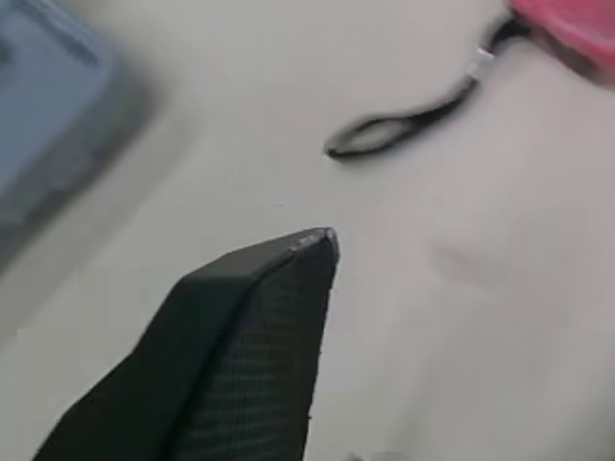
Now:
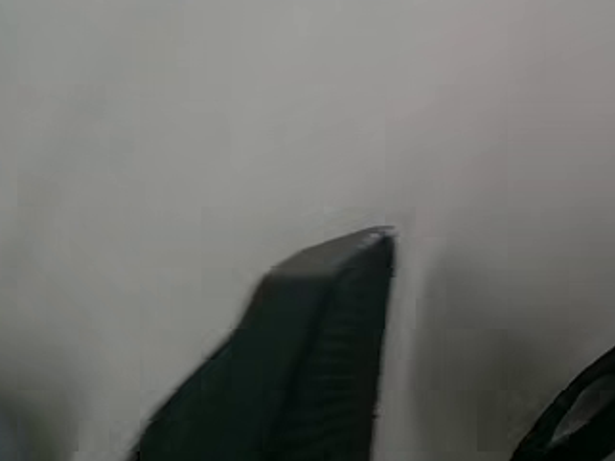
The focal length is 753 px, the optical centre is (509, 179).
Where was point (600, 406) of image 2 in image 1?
[375, 136]
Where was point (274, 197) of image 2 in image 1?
[278, 25]
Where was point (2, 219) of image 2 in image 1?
[164, 9]
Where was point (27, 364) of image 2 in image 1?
[152, 65]
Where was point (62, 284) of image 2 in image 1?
[177, 39]
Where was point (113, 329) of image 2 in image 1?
[190, 60]
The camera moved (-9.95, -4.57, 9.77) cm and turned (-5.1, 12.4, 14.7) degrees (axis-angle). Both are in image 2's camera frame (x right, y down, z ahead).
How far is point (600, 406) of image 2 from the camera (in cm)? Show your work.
Same point in image 1: (375, 136)
Lens distortion: small
Without the rotation = (375, 136) rotated by (5.1, -12.4, -14.7) degrees = (181, 124)
Parallax in x = 181 - 600 = -419 px
Pixels from centre = 181 - 509 = -328 px
Depth = (focal length * move right - pixels from centre * move ahead) / parallax = (753 * (-9.95) - (-328) * 9.77) / (-419) = (-7492.35 - (-3204.56)) / (-419) = -4287.79 / (-419) = 10.2 cm
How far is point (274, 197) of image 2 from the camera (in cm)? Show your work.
Same point in image 1: (278, 25)
Lens distortion: small
Without the rotation = (278, 25) rotated by (5.1, -12.4, -14.7) degrees = (32, 29)
Parallax in x = 32 - 274 = -242 px
Pixels from centre = 32 - 509 = -477 px
Depth = (focal length * move right - pixels from centre * move ahead) / parallax = (753 * (-9.95) - (-477) * 9.77) / (-242) = (-7492.35 - (-4660.29)) / (-242) = -2832.06 / (-242) = 11.7 cm
